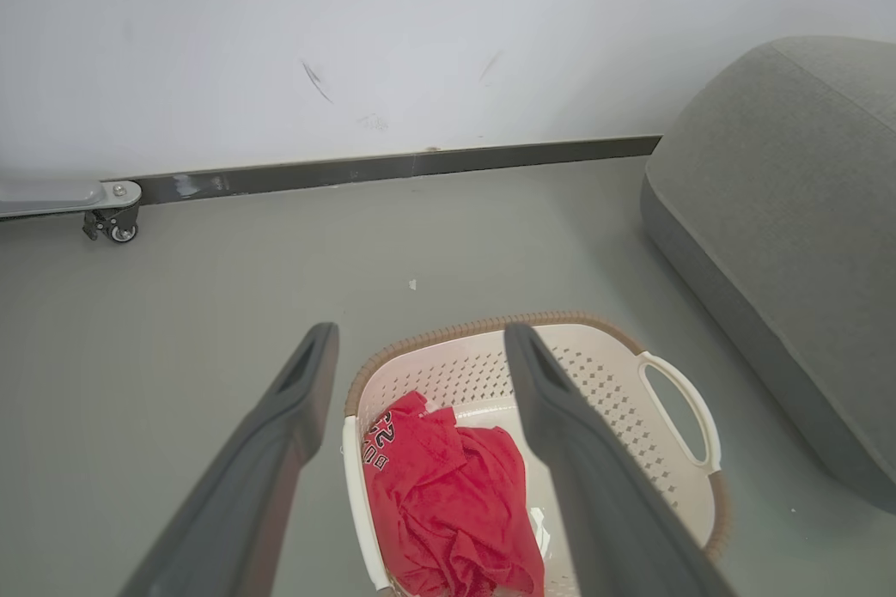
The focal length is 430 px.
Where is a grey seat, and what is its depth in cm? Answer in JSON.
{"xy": [825, 236], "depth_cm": 42.2}
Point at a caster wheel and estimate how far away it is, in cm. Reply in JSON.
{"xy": [114, 224], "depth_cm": 54.3}
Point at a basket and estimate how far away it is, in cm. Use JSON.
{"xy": [610, 392], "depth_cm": 42.4}
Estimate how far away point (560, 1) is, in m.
0.580
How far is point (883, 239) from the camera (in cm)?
37.8
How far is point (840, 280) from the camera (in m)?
0.414
